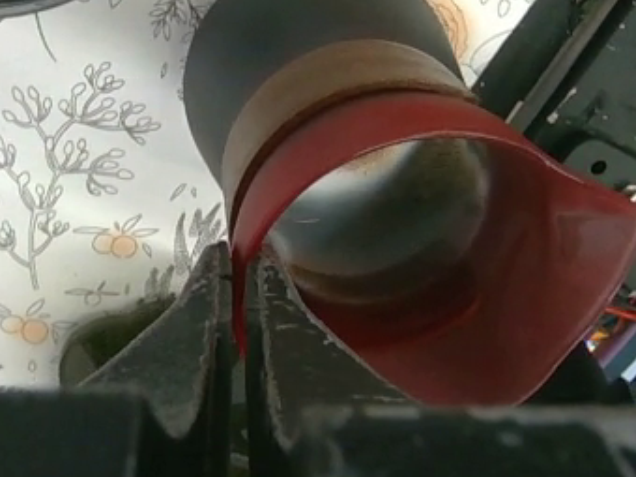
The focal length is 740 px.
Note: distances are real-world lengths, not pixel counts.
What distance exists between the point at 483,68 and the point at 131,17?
129 millimetres

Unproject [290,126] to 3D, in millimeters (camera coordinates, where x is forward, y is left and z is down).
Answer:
(146, 6, -23)

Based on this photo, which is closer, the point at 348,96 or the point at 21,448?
the point at 21,448

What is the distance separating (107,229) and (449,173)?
0.151 metres

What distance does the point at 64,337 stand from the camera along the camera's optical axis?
30.9 centimetres

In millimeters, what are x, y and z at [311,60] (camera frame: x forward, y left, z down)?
(164, 2, -40)

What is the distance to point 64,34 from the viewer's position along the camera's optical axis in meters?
0.239

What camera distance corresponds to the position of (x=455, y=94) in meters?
0.151

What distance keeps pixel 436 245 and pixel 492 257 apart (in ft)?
0.048

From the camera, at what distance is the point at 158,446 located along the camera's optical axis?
1.67 inches

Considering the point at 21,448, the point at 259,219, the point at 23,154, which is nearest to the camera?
the point at 21,448

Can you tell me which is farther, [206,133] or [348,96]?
[206,133]

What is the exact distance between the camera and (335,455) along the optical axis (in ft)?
0.110

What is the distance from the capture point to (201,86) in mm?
234

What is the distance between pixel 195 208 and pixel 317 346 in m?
0.198

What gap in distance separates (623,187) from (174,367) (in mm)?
260

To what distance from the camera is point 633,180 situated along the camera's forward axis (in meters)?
0.300

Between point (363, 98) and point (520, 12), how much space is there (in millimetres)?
144

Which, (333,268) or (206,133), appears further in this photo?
(206,133)

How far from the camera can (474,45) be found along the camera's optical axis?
266 millimetres

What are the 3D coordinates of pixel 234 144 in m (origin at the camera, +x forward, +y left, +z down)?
(0.170, 0.020, -0.022)

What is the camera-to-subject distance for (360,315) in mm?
192

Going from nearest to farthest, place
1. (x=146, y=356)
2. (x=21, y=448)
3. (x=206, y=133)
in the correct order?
(x=21, y=448) → (x=146, y=356) → (x=206, y=133)
